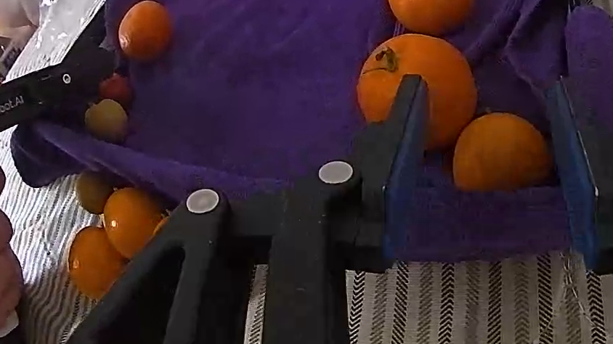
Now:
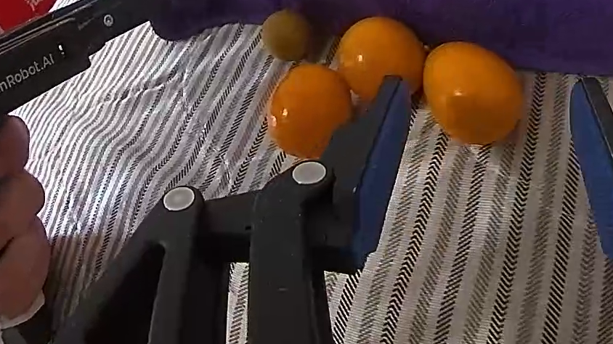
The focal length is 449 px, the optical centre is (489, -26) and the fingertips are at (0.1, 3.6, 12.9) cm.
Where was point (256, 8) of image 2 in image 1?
[82, 165]
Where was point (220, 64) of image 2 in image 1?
[63, 212]
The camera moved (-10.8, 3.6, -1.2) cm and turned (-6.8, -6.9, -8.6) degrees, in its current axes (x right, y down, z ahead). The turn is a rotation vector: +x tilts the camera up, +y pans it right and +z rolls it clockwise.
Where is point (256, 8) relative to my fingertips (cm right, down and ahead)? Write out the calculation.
Same point in image 1: (82, 165)
Lens distortion: too large to triangulate
Estimated depth ≈ 20.1 cm
Right of the camera ≈ -11.6 cm
Down from the camera ≈ 1.7 cm
Offset = (right, down, depth) − fingertips = (-11.6, 1.7, 20.1) − (0.1, 3.6, 12.9) = (-11.7, -1.9, 7.2) cm
Between the fingers? no
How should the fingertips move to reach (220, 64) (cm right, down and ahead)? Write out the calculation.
Same point in image 1: (63, 212)
Lens distortion: too large to triangulate
Estimated depth ≈ 19.4 cm
Right of the camera ≈ -13.6 cm
Down from the camera ≈ 4.6 cm
Offset = (right, down, depth) − fingertips = (-13.6, 4.6, 19.4) − (0.1, 3.6, 12.9) = (-13.7, 1.0, 6.5) cm
Between the fingers? no
